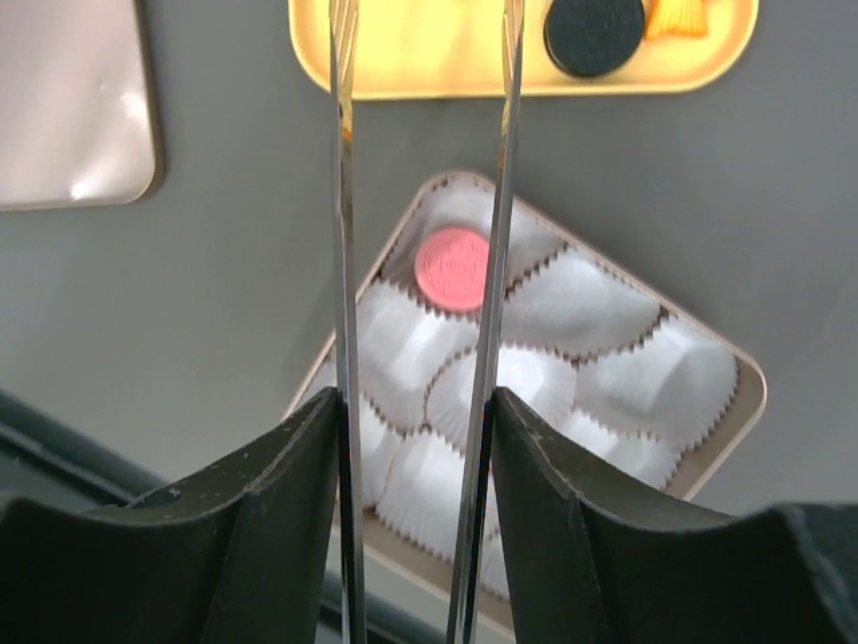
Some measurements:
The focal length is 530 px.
The yellow tray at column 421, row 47 lies roughly 19.7 centimeters from the fingertips.
